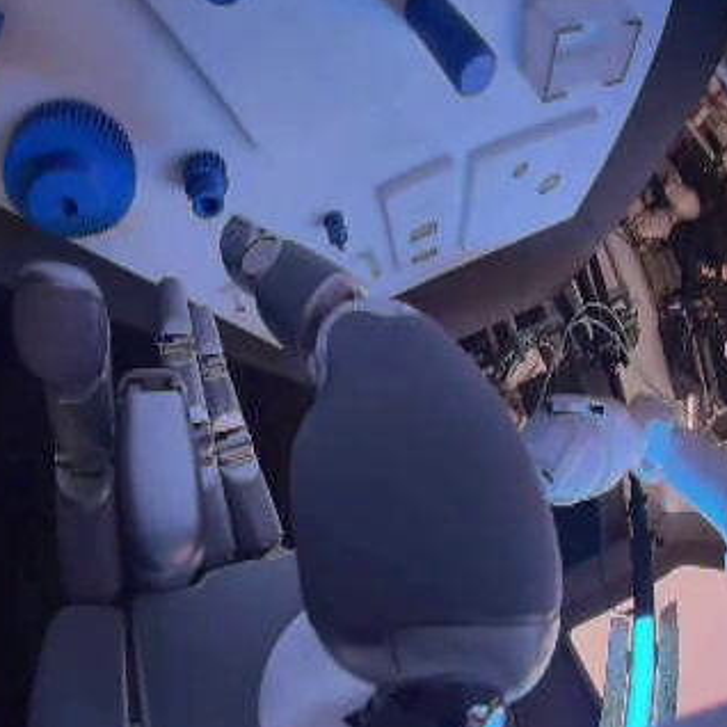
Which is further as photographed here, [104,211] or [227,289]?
[227,289]

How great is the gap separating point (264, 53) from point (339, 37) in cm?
2.8

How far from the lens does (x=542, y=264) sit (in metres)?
0.416

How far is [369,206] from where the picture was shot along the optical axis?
8.00 inches

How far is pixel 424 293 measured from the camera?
0.376 m

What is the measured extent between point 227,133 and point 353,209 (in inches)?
3.89

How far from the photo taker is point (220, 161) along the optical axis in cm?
12.4

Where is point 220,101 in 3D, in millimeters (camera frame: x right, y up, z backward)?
(-55, 90, -103)

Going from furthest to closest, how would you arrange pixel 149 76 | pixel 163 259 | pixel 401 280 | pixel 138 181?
pixel 401 280 → pixel 163 259 → pixel 138 181 → pixel 149 76

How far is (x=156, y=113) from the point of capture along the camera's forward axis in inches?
3.59

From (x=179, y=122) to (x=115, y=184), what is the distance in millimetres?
35

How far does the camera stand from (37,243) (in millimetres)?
103

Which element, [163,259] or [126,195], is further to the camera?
[163,259]

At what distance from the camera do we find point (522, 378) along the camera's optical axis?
1494 millimetres

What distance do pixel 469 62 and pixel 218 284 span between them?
0.652 feet

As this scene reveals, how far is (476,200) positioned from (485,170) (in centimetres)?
3.0

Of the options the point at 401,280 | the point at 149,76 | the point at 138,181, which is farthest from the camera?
the point at 401,280

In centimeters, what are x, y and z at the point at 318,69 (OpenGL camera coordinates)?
(-1.2, 9.2, -10.0)

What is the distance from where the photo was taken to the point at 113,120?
3.21 inches

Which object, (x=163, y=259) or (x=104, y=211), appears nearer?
(x=104, y=211)

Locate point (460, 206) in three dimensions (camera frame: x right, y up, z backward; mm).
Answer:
(79, 97, -231)

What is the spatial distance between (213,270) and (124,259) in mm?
63

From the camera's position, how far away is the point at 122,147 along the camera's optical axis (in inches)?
3.45
